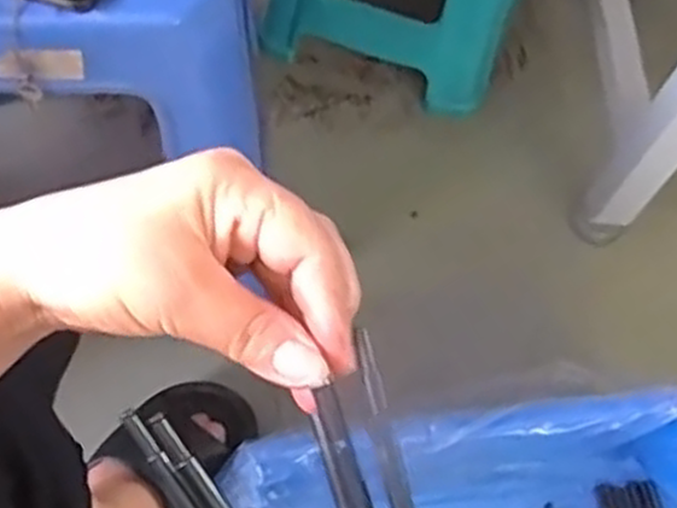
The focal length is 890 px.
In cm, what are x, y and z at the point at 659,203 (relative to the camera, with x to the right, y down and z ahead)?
(35.8, -5.7, 105.0)

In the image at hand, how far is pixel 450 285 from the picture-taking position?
1002 mm

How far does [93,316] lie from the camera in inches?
11.58

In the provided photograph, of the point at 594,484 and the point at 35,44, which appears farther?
the point at 594,484

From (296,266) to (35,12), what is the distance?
326mm

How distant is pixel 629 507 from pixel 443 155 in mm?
421

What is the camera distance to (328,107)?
105.9 cm

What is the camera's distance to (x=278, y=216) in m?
0.301

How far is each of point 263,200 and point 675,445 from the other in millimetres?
631

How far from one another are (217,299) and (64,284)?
2.07 inches

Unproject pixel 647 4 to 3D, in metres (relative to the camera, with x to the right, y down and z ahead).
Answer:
(0.426, -0.349, 1.299)

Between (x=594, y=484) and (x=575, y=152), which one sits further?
(x=575, y=152)

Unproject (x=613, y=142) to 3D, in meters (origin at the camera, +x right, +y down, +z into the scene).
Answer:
(0.292, -0.119, 0.995)

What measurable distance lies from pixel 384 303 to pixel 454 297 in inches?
3.02

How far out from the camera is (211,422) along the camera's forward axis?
2.647 feet

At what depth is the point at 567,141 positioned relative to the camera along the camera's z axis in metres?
1.023

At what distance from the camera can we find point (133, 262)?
0.294 metres

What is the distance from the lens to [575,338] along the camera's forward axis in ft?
3.171

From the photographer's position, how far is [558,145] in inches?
40.23

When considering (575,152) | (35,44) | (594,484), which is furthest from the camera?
(575,152)

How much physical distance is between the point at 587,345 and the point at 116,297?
75.4 cm

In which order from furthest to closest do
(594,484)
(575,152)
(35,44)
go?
(575,152) > (594,484) > (35,44)
